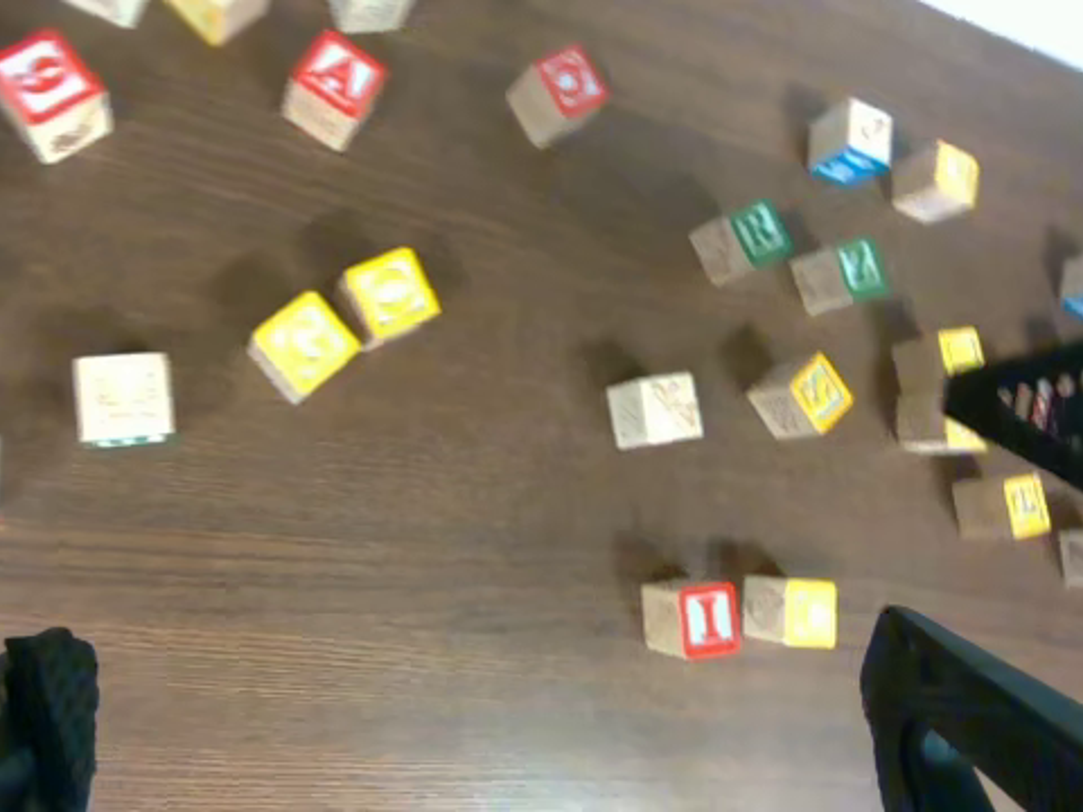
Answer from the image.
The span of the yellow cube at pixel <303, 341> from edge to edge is 3.6 cm.
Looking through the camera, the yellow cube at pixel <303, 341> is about 28.9 cm away.
